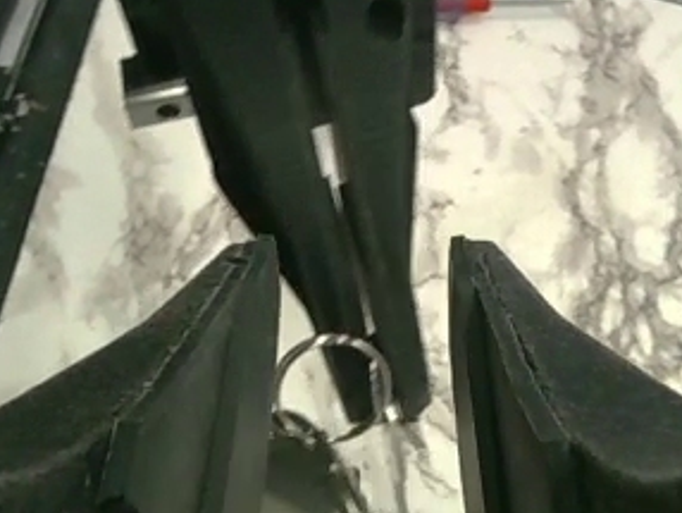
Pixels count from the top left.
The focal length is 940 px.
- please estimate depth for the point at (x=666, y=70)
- Roughly 0.663 m.
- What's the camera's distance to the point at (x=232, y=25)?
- Estimated at 0.172 m.
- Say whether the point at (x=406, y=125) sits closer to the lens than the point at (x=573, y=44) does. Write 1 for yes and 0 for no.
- 1
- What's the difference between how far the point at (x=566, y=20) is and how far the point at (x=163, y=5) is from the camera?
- 0.489 m behind.
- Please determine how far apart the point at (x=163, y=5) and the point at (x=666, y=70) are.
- Straight line: 0.567 m.
